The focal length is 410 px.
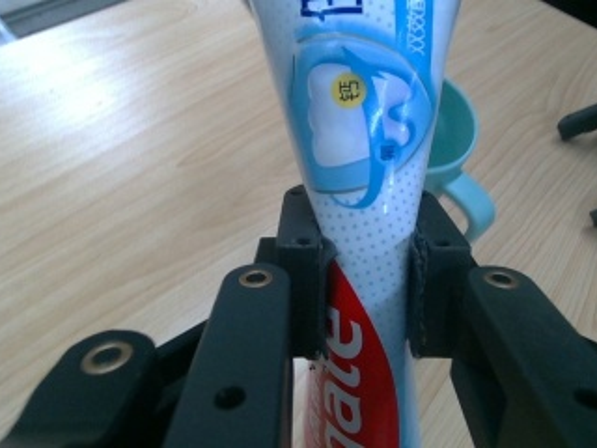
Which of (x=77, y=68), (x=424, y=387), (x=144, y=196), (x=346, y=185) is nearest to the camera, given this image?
(x=346, y=185)

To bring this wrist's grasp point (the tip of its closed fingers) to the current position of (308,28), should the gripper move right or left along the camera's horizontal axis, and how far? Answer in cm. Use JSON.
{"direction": "left", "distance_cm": 1.7}

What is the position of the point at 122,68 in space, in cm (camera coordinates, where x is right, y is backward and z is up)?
(-15.3, -36.5, 13.6)

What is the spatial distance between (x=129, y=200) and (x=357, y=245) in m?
0.24

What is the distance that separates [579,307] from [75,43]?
18.26 inches

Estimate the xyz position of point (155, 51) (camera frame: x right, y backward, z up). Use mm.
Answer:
(-130, -380, 158)

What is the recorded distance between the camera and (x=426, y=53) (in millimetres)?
73

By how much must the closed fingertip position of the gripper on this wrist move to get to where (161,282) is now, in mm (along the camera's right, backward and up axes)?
(-103, -149, -35)

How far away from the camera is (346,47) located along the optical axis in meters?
0.07

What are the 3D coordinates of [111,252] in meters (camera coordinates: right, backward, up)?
(-0.119, -0.269, -0.019)

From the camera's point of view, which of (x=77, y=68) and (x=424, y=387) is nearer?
(x=424, y=387)

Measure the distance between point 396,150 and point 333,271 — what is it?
0.094ft

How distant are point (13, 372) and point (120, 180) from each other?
134 millimetres

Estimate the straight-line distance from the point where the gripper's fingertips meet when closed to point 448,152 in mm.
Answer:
144

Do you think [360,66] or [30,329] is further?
[30,329]

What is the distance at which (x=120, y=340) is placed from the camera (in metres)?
0.07

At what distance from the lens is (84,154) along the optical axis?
31.1 cm

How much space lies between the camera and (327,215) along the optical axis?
84mm

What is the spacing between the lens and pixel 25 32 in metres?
1.33

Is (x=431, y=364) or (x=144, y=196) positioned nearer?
(x=431, y=364)

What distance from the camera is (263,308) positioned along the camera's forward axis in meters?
0.07

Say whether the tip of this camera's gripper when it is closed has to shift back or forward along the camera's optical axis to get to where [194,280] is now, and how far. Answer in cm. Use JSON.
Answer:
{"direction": "forward", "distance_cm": 15.0}

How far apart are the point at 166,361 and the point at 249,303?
17mm

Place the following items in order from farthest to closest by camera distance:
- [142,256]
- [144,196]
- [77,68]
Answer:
[77,68] → [144,196] → [142,256]

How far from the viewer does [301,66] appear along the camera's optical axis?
74mm

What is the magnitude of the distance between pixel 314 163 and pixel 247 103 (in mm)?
288

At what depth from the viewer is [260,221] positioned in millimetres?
286
